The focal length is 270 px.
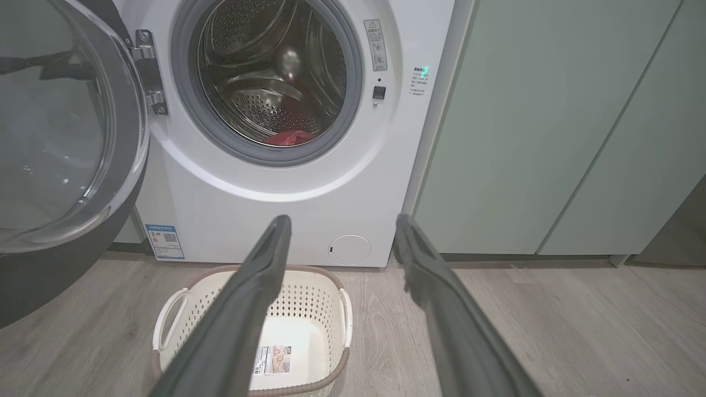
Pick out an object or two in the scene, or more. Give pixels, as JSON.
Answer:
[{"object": "clothes", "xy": [290, 138]}]

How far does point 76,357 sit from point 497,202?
3.180ft

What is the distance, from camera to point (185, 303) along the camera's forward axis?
1.591 ft

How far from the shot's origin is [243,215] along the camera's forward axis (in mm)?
625

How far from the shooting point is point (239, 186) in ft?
1.967

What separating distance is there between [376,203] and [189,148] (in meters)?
0.411

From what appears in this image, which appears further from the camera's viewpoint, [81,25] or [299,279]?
[299,279]

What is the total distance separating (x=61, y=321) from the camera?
55.6 cm

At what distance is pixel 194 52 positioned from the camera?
1.506 ft

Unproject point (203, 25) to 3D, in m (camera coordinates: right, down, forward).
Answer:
(-0.243, -0.270, 0.438)

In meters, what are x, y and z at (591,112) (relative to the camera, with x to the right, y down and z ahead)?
(0.514, -0.165, 0.562)

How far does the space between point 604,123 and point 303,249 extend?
0.758 metres

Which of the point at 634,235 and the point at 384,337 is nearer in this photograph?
the point at 384,337

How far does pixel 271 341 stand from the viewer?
565mm

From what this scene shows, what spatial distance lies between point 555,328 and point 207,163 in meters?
0.925

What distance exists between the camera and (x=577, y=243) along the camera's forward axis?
79.0cm

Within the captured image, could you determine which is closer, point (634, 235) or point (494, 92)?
point (494, 92)

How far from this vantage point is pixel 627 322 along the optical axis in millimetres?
709
